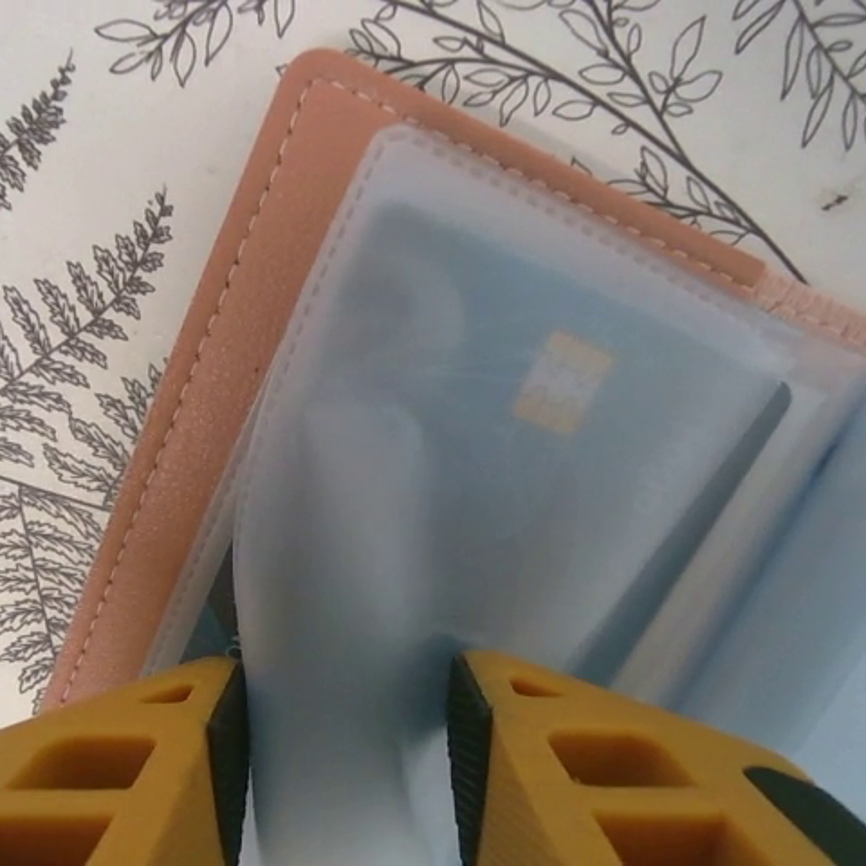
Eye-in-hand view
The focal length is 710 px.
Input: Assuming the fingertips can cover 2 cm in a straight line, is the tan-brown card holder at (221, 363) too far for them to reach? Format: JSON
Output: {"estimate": true}
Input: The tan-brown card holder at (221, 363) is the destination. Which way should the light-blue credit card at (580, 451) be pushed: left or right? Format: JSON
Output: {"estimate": "left"}
